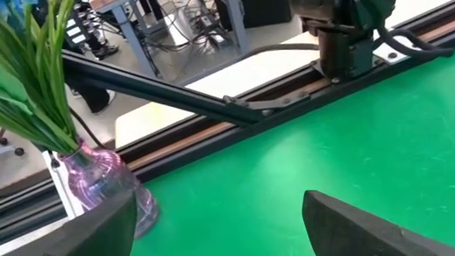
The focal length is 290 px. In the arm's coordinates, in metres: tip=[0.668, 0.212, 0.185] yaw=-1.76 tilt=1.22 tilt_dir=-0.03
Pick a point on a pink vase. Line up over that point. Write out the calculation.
Pink vase: pixel (100, 176)
Spot straight below the gripper: below the image
Gap right in the image ~ -0.146 m
Gap up in the image ~ 0.128 m
Image right, in the arm's axes = (cos(yaw), sin(yaw)) = (cos(-1.76), sin(-1.76)) = (-0.188, -0.982)
Image up, in the arm's axes = (-sin(yaw), cos(yaw)) = (0.982, -0.188)
Move = gap right * image right + gap up * image up = -0.146 * (-0.188, -0.982) + 0.128 * (0.982, -0.188) = (0.153, 0.119) m
New position = tip + move = (0.668, 0.212) + (0.153, 0.119) = (0.821, 0.331) m
Length of the move = sqrt(0.153**2 + 0.119**2) = 0.194 m
Already lined up (within 0.02 m)? 0.194 >= 0.02, so no
